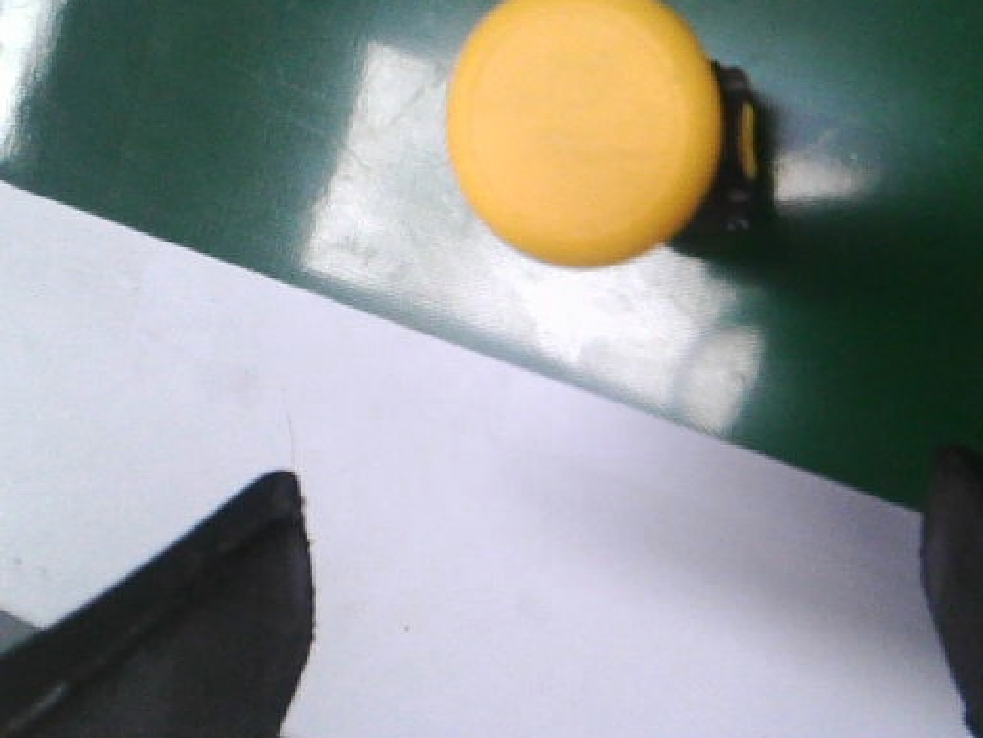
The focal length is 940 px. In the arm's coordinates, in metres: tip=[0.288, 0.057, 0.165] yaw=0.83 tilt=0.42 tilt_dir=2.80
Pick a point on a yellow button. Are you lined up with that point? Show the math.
Yellow button: pixel (585, 94)
Going straight down, the gripper lands at: (695, 435)
Error right in the picture ≈ -0.001 m
Error up in the picture ≈ 0.052 m
Picture right, in the arm's axes = (cos(yaw), sin(yaw)) = (cos(0.83), sin(0.83)) = (0.675, 0.738)
Picture up, in the arm's axes = (-sin(yaw), cos(yaw)) = (-0.738, 0.675)
Move = error right * picture right + error up * picture up = -0.001 * (0.675, 0.738) + 0.052 * (-0.738, 0.675) = (-0.039, 0.034) m
Target = tip + move = (0.288, 0.057) + (-0.039, 0.034) = (0.249, 0.091) m
Length of the move = sqrt((-0.039)^2 + 0.034^2) = 0.052 m
Lined up (within 0.02 m)? 0.052 >= 0.02, so no
